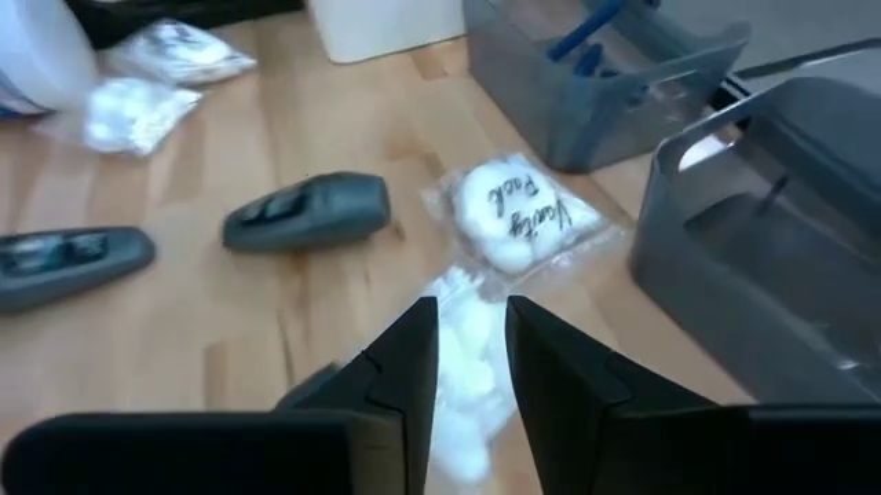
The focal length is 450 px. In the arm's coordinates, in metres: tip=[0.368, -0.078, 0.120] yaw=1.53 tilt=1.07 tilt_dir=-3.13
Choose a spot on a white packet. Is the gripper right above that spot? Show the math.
White packet: pixel (132, 110)
Where the gripper would land: (486, 456)
Gap right in the image ~ -0.267 m
Gap up in the image ~ 0.258 m
Image right, in the arm's axes = (cos(yaw), sin(yaw)) = (cos(1.53), sin(1.53)) = (0.041, 0.999)
Image up, in the arm's axes = (-sin(yaw), cos(yaw)) = (-0.999, 0.041)
Move = gap right * image right + gap up * image up = -0.267 * (0.041, 0.999) + 0.258 * (-0.999, 0.041) = (-0.269, -0.256) m
Target = tip + move = (0.368, -0.078) + (-0.269, -0.256) = (0.099, -0.334) m
Distance to move = sqrt((-0.269)**2 + (-0.256)**2) = 0.371 m
Lined up (within 0.02 m)? 0.371 >= 0.02, so no
